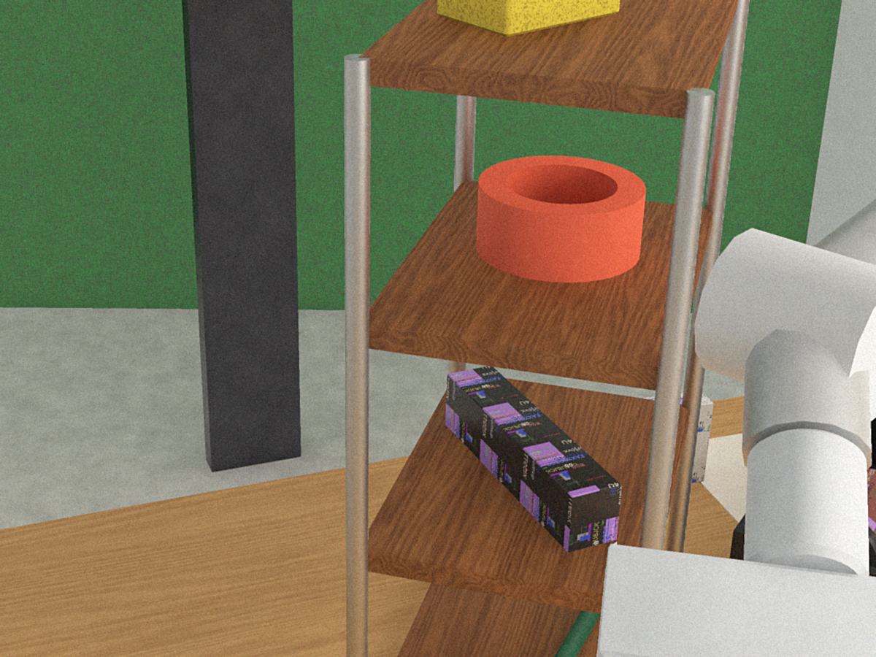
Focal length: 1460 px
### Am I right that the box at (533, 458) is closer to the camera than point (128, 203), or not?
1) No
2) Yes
2

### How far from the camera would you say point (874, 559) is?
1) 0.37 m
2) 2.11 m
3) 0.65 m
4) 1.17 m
4

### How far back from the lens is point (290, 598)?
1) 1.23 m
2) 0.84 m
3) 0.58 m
1

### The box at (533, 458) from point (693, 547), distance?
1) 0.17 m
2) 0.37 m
2

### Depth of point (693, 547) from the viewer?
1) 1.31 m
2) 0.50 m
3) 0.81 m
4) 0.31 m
1

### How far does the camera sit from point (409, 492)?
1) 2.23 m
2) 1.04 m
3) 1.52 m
2

